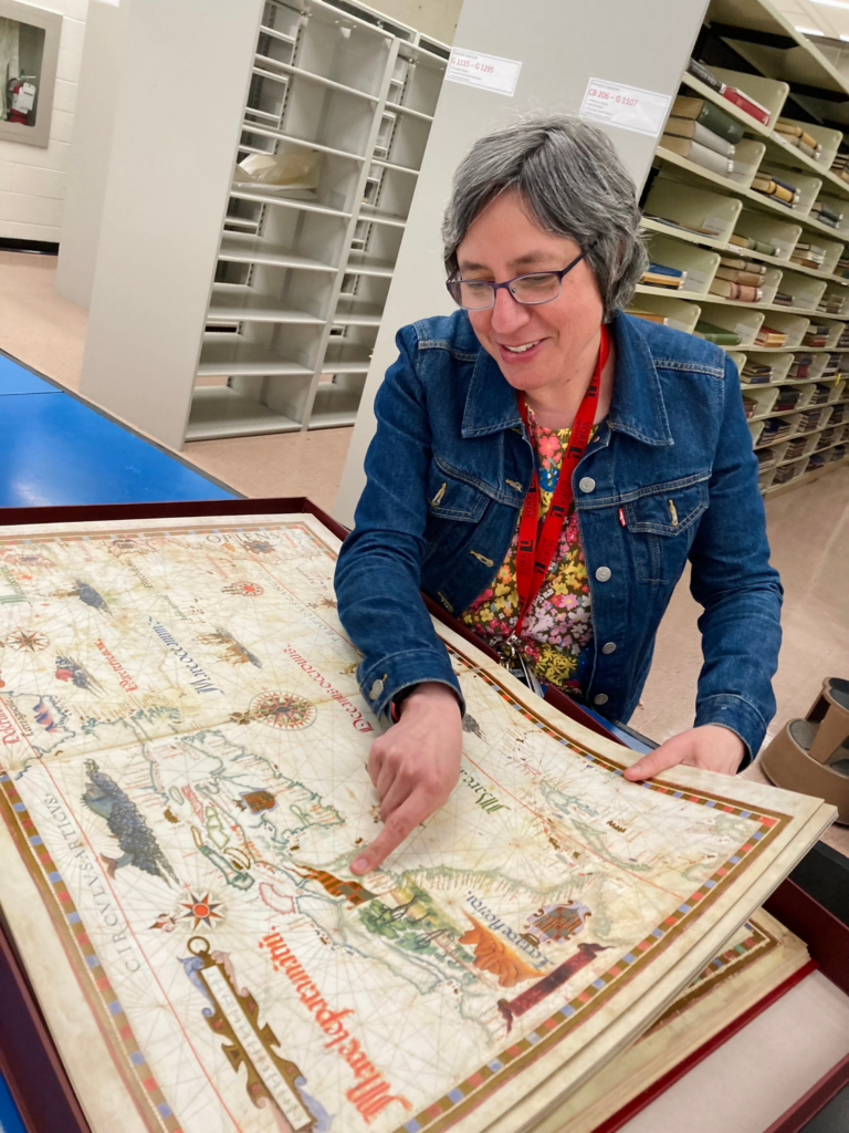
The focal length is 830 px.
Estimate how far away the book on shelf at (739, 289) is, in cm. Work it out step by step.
Endpoints: (710, 286), (761, 297)
Real size ≈ 24.4 cm
Size in pixels = √((761 - 710)² + (297 - 286)²) = 52 px
Depth = focal length · real size / size in pixels = 830 · 24.4 / 52 = 389.5 cm
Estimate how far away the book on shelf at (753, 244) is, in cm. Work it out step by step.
Endpoints: (730, 238), (778, 251)
Real size ≈ 23.8 cm
Size in pixels = √((778 - 730)² + (251 - 238)²) = 50 px
Depth = focal length · real size / size in pixels = 830 · 23.8 / 50 = 395.1 cm
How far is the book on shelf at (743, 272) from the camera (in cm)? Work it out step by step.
Endpoints: (717, 268), (765, 278)
Real size ≈ 23.0 cm
Size in pixels = √((765 - 717)² + (278 - 268)²) = 49 px
Depth = focal length · real size / size in pixels = 830 · 23.0 / 49 = 389.6 cm
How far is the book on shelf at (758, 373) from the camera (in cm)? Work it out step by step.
Endpoints: (741, 372), (771, 372)
Real size ≈ 17.5 cm
Size in pixels = 771 - 741 = 30 px
Depth = focal length · real size / size in pixels = 830 · 17.5 / 30 = 484.2 cm
